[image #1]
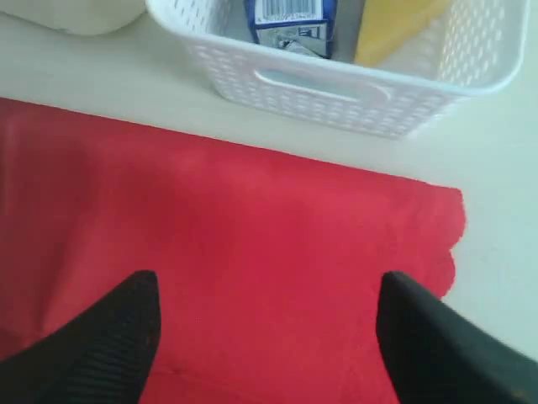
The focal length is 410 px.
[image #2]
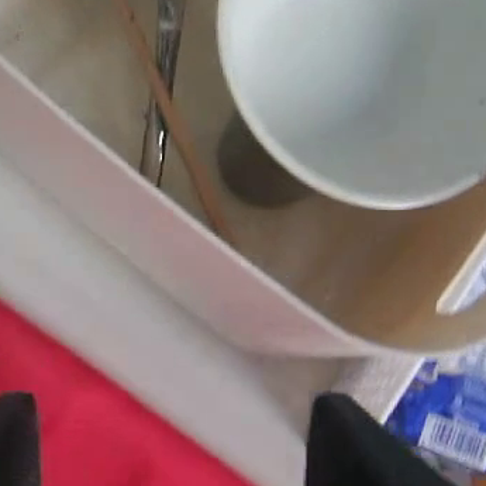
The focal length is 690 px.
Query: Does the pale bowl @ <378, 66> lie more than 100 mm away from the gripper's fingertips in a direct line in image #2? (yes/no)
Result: Yes
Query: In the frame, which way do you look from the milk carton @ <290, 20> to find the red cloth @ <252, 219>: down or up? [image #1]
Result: Down
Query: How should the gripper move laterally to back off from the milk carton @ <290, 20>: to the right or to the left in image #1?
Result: Left
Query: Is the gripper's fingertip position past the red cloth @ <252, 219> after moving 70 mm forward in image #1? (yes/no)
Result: No
